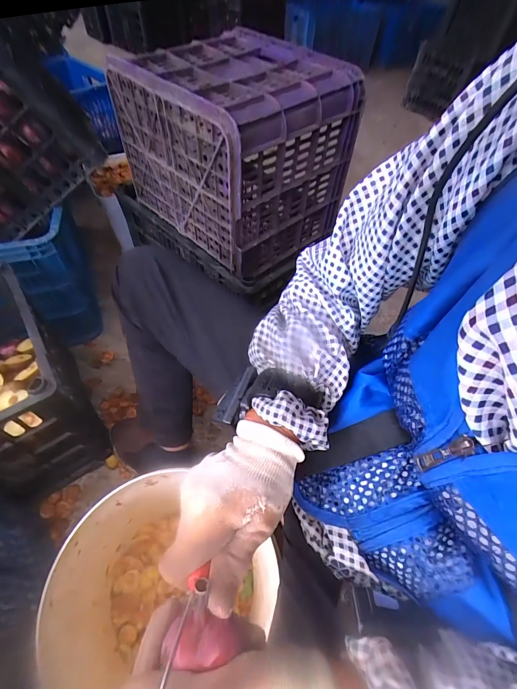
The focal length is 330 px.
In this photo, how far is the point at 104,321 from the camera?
0.923 m

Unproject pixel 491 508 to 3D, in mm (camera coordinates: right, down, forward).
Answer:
(119, 84, 170)

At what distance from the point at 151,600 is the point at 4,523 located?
258mm

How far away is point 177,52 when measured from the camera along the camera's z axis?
60.0cm

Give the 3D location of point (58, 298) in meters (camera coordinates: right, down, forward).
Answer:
(-0.453, -0.105, 0.752)

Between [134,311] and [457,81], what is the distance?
7.076ft

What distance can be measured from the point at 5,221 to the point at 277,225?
0.559 metres

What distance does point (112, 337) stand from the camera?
3.003ft

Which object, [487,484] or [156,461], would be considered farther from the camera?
[156,461]

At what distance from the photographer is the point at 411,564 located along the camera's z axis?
25.4 cm

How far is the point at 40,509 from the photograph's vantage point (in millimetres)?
627

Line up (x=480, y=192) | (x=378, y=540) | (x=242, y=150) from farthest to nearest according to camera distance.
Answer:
(x=242, y=150) → (x=378, y=540) → (x=480, y=192)

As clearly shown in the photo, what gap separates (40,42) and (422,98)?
200.3cm

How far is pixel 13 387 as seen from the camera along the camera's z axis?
585 millimetres

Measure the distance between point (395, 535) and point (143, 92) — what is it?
2.243ft

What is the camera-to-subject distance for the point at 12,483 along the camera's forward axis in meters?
0.574

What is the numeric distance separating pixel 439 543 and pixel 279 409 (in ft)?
0.509

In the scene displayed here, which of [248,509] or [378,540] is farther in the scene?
[378,540]

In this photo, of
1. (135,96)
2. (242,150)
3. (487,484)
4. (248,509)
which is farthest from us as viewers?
(135,96)

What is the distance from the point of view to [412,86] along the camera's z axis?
6.596 ft

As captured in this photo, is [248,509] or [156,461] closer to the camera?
[248,509]

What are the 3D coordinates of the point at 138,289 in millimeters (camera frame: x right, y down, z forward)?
(-161, -74, 448)

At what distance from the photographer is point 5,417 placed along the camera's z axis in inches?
17.66
